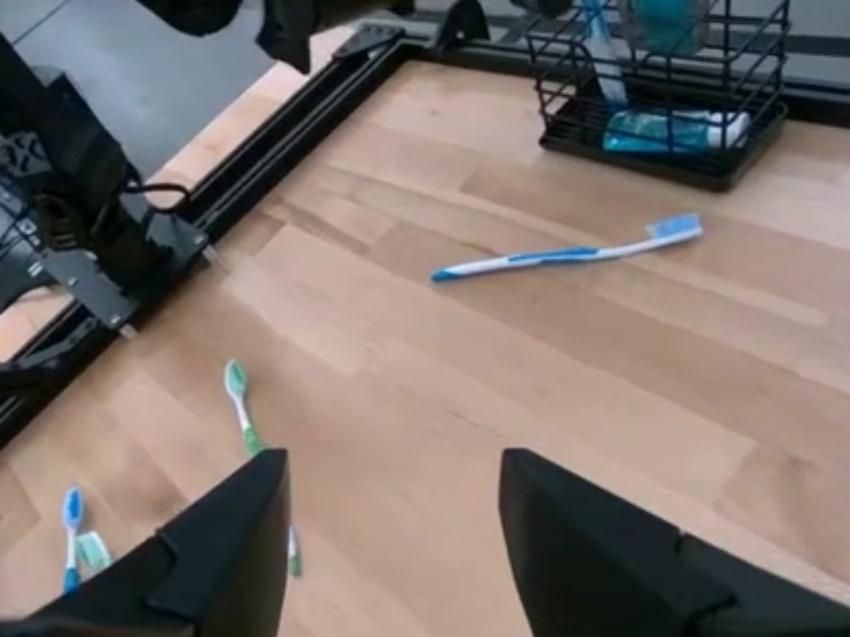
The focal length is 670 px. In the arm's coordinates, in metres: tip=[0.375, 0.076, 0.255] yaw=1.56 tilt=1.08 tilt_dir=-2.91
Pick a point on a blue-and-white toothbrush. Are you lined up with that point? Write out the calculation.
Blue-and-white toothbrush: at (678, 229)
Going straight down, the gripper lands: below the picture
Error right in the picture ≈ 0.118 m
Error up in the picture ≈ 0.298 m
Picture right, in the arm's axes = (cos(yaw), sin(yaw)) = (cos(1.56), sin(1.56)) = (0.011, 1.000)
Picture up, in the arm's axes = (-sin(yaw), cos(yaw)) = (-1.000, 0.011)
Move = error right × picture right + error up × picture up = 0.118 × (0.011, 1.000) + 0.298 × (-1.000, 0.011) = (-0.297, 0.121) m
Goal = tip + move = (0.375, 0.076) + (-0.297, 0.121) = (0.078, 0.197) m
Distance to move = √((-0.297)² + 0.121²) = 0.321 m
Lined up (within 0.02 m)? 0.321 ≥ 0.02, so no
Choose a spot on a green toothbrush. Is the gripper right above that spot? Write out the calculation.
Green toothbrush: at (235, 377)
Going straight down, the gripper lands: below the picture
Error right in the picture ≈ -0.215 m
Error up in the picture ≈ 0.263 m
Picture right, in the arm's axes = (cos(yaw), sin(yaw)) = (cos(1.56), sin(1.56)) = (0.011, 1.000)
Picture up, in the arm's axes = (-sin(yaw), cos(yaw)) = (-1.000, 0.011)
Move = error right × picture right + error up × picture up = -0.215 × (0.011, 1.000) + 0.263 × (-1.000, 0.011) = (-0.265, -0.212) m
Goal = tip + move = (0.375, 0.076) + (-0.265, -0.212) = (0.110, -0.136) m
Distance to move = √((-0.265)² + (-0.212)²) = 0.339 m
Lined up (within 0.02 m)? 0.339 ≥ 0.02, so no
